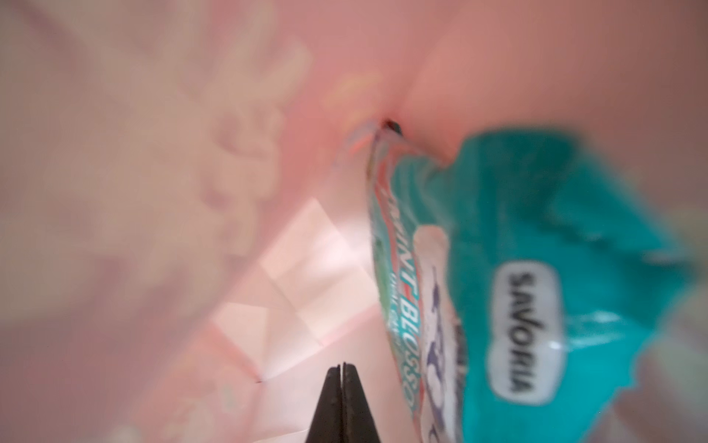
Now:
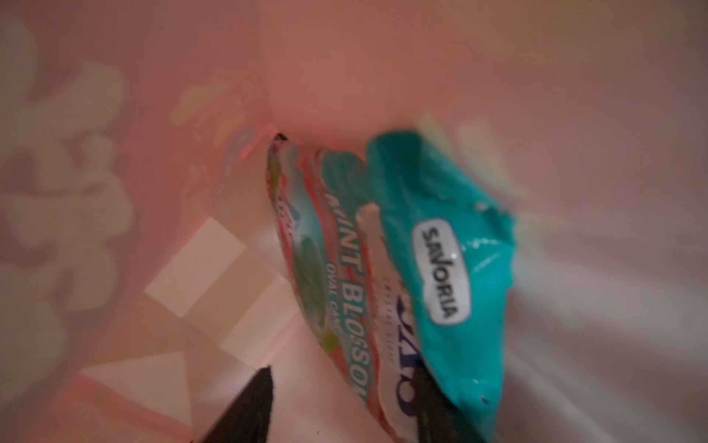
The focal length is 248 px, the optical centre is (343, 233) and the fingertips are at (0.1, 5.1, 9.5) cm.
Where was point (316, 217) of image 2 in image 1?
[384, 224]
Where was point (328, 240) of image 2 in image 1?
[392, 250]
